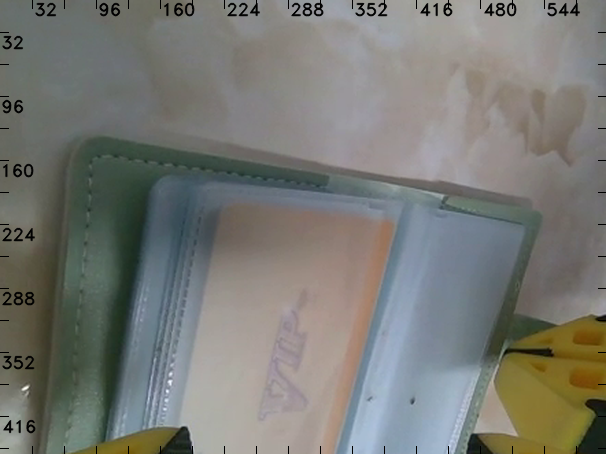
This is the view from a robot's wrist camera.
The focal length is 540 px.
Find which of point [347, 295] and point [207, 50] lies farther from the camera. Point [347, 295]
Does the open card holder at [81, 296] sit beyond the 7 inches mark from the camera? No
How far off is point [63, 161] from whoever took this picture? 3.8 inches
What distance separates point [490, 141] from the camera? 6.7 inches
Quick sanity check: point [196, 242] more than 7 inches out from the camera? No
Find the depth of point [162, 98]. 4.1 inches
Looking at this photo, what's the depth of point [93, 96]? 3.8 inches
